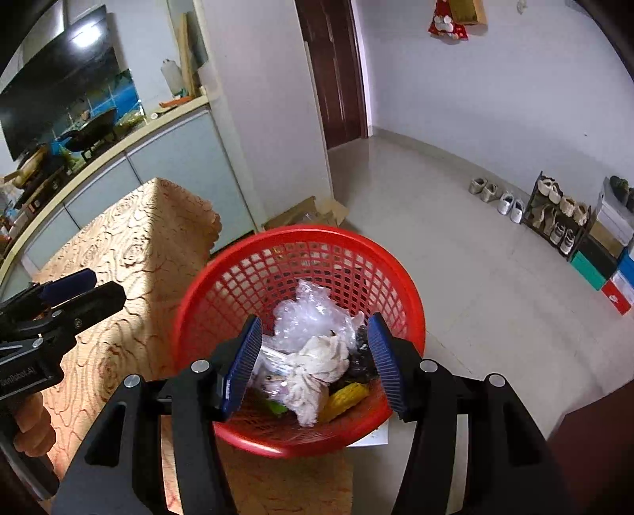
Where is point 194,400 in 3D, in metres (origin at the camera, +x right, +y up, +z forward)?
(-0.035, -0.041, 0.056)

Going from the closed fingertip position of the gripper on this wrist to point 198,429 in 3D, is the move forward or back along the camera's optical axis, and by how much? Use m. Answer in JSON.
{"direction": "back", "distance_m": 0.083}

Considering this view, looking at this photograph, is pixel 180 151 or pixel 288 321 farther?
pixel 180 151

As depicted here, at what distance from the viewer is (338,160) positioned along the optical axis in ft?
5.721

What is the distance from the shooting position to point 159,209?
367 millimetres

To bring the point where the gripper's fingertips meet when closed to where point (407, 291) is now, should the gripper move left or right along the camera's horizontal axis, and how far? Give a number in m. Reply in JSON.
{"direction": "right", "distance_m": 0.070}

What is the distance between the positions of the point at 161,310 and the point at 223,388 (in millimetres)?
203

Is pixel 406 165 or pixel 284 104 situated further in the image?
pixel 406 165

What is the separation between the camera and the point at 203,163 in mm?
892

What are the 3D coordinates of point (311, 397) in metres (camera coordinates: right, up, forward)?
(-0.003, -0.121, 0.191)

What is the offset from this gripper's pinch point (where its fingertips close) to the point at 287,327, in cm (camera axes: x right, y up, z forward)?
(-2.9, -3.0, 10.7)

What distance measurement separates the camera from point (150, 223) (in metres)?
0.310

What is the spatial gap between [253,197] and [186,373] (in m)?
0.943

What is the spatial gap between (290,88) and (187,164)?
51.5 centimetres

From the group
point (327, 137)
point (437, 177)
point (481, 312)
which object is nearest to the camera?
point (481, 312)

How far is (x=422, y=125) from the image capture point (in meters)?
1.530

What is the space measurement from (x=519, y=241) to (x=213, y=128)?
155.9 cm

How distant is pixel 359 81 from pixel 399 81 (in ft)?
1.161

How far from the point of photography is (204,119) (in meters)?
0.778

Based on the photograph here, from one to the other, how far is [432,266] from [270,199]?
28.84 inches

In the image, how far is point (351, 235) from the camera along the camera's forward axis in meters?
0.225

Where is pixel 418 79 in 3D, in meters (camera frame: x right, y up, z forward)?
(0.733, 1.282, 1.264)

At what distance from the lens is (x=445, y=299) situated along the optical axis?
2.808ft

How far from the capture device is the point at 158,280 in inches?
9.69

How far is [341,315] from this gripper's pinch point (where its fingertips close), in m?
0.117

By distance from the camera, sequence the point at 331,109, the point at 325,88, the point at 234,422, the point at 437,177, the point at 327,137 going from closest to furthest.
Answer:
1. the point at 234,422
2. the point at 437,177
3. the point at 325,88
4. the point at 331,109
5. the point at 327,137

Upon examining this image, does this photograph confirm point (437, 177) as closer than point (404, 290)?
No
